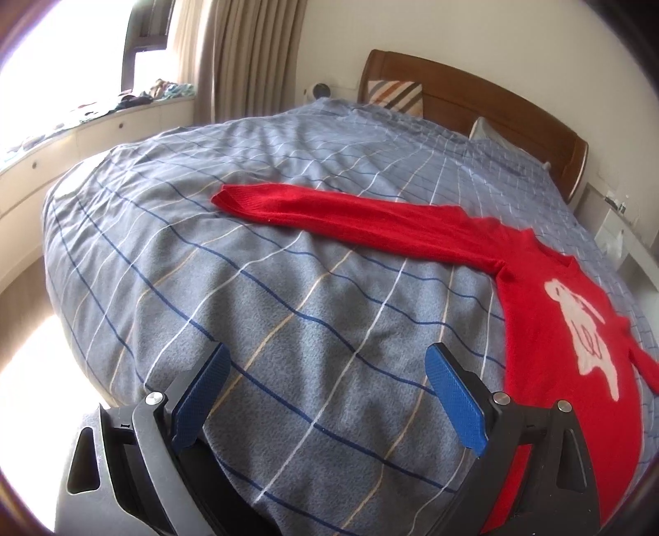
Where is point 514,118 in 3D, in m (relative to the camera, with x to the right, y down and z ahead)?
(1.292, -1.065, 1.136)

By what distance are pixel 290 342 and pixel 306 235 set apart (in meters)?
0.110

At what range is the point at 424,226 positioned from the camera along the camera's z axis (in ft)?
0.903

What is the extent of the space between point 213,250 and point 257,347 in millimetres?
89

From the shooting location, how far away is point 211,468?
92 millimetres

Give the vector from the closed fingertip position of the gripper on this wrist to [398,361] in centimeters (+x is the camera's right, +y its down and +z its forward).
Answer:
(4.5, 2.0, 1.5)

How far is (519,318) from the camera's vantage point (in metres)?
0.184

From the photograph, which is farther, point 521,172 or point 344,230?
point 521,172

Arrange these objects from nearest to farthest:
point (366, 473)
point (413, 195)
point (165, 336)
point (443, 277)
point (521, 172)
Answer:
point (366, 473) < point (165, 336) < point (443, 277) < point (413, 195) < point (521, 172)

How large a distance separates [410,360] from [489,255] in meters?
0.201

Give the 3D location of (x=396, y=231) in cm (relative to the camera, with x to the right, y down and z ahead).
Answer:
(7.2, -4.3, 25.4)

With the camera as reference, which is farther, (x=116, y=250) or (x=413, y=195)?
(x=413, y=195)

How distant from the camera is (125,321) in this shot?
143 millimetres

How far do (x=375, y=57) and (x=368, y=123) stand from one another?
114.1 centimetres

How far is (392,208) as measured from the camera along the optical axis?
29.6 cm

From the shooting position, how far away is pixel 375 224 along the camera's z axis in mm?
258

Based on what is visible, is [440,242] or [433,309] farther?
[440,242]

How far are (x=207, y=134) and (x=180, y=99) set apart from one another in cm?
131.3

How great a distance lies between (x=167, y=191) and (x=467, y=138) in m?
1.607

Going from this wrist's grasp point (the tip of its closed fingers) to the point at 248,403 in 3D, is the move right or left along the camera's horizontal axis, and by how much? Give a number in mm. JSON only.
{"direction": "left", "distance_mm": 41}

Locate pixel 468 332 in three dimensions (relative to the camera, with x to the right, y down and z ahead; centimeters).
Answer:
(10.9, 4.5, 17.0)

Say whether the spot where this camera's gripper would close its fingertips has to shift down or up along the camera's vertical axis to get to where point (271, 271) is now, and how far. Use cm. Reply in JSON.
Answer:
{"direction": "up", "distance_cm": 3.6}

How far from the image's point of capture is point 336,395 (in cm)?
12.5

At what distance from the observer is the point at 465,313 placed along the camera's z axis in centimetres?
18.2

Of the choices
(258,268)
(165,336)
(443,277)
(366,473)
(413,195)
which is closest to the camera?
(366,473)

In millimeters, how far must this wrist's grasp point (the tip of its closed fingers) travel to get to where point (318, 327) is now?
21

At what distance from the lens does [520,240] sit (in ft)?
1.102
